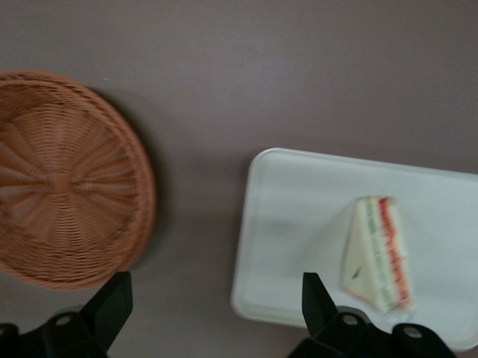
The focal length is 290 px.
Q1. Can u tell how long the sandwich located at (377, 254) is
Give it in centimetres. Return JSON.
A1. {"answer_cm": 14.5}

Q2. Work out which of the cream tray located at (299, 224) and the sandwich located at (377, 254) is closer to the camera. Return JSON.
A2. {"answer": "sandwich"}

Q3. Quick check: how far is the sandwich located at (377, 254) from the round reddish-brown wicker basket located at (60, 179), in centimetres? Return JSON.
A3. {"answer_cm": 43.7}

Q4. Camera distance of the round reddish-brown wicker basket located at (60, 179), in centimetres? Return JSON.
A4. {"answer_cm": 40.8}

